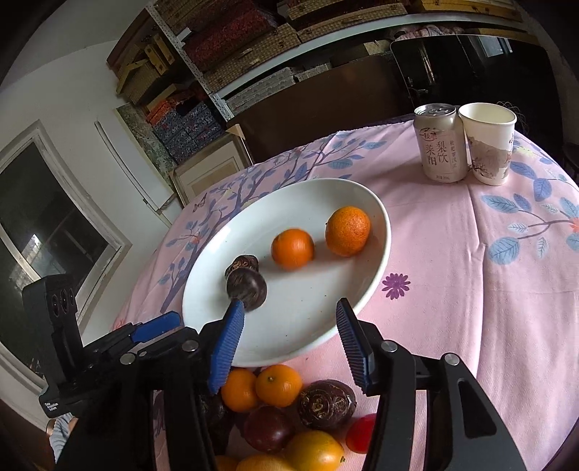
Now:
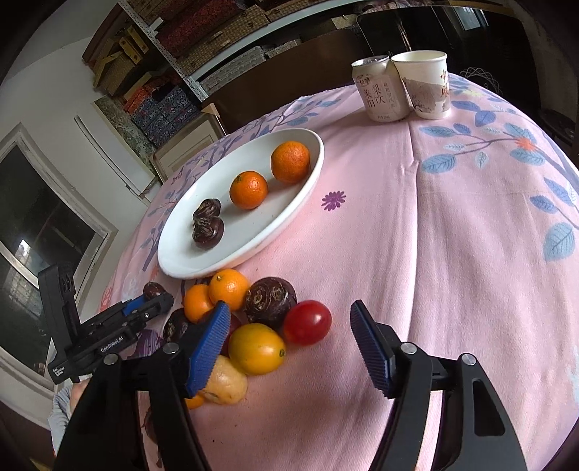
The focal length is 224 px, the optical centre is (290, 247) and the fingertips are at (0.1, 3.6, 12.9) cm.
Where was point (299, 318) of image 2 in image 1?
[363, 431]
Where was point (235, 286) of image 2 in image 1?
[289, 385]
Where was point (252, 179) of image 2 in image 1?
[298, 241]
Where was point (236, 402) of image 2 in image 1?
out of view
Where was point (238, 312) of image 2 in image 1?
[289, 409]
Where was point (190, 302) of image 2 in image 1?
[230, 391]
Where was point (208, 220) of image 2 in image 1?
[246, 282]
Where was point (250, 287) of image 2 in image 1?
[307, 389]
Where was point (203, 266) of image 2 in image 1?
[244, 341]
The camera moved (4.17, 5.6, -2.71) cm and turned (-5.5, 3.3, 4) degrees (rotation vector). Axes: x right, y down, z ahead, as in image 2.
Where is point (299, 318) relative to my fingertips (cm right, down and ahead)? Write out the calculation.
Match in image 1: (363, 431)
Lens distortion: too large to triangulate
Depth by eye ≈ 13.1 cm
Right of the camera ≈ 0.5 cm
Down from the camera ≈ 4.3 cm
From the fingertips = (right, down, depth) - fingertips = (0.5, 4.3, 13.1) - (0.1, 3.6, 12.9) = (0.4, 0.7, 0.2) cm
Would closing now pinch that exact spot? yes
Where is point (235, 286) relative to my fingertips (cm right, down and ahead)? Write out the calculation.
Match in image 1: (289, 385)
Lens distortion: too large to triangulate
Depth by eye ≈ 17.2 cm
Right of the camera ≈ -4.4 cm
Down from the camera ≈ 3.1 cm
From the fingertips = (right, down, depth) - fingertips = (-4.4, 3.1, 17.2) - (0.1, 3.6, 12.9) = (-4.5, -0.5, 4.3) cm
Would closing now pinch that exact spot? no
